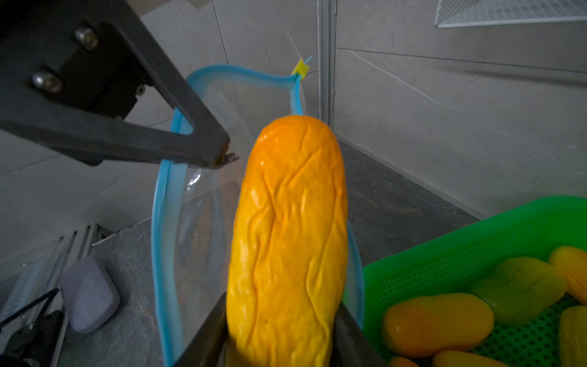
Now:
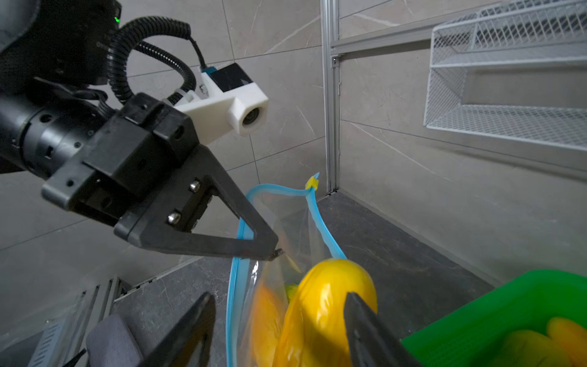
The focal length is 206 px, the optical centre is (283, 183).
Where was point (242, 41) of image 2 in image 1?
out of view
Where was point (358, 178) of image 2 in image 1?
[353, 119]
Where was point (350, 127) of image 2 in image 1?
[347, 57]
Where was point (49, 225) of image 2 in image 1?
[2, 165]
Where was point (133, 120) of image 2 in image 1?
moved
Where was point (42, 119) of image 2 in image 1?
moved
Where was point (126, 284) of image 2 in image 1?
[106, 230]
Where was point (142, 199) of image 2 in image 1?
moved
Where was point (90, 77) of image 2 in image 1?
moved
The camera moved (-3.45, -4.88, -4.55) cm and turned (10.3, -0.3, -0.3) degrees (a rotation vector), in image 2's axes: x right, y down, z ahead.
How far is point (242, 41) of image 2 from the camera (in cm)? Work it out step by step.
Same point in image 1: out of view, so can't triangulate
Estimated depth ~ 50.1 cm
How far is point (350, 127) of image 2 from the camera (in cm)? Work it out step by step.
Same point in image 1: (347, 57)
Lens distortion: small, but non-square pixels can throw off triangulation
Estimated depth ~ 64.4 cm
